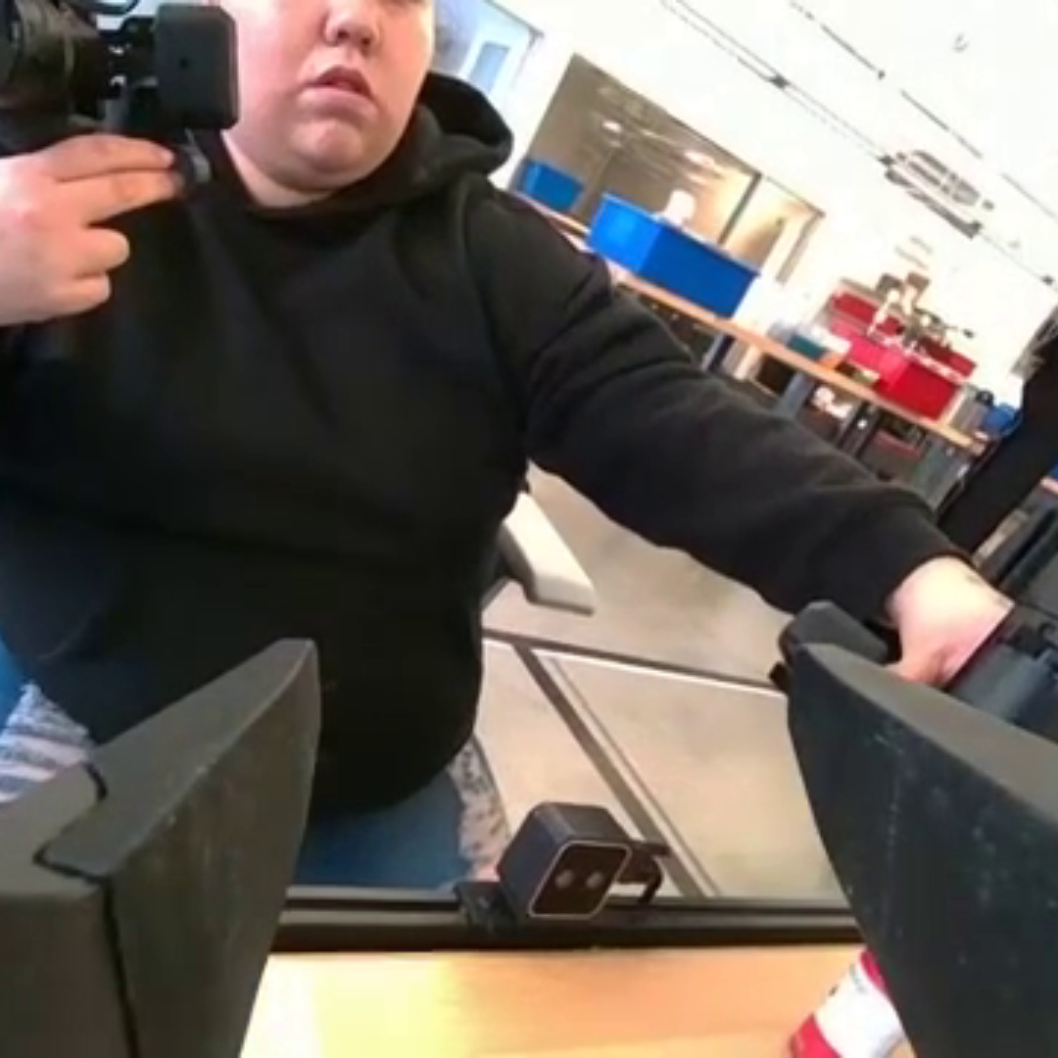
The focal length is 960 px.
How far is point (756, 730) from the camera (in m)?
2.99
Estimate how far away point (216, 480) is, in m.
0.55
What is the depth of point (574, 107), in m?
4.73
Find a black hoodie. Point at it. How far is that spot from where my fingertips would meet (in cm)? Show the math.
Where the fingertips would meet: pixel (565, 686), depth ~ 10.9 cm
Black hoodie: pixel (254, 439), depth ~ 54.5 cm
Forward = object depth - fingertip depth = 54.5 - 10.9 = 43.6 cm
Right of the fingertips ~ -13.5 cm
Down from the fingertips ~ -6.6 cm
Total distance = sqrt(forward**2 + right**2 + down**2) = sqrt(43.6**2 + (-13.5)**2 + (-6.6)**2) = 46.1 cm
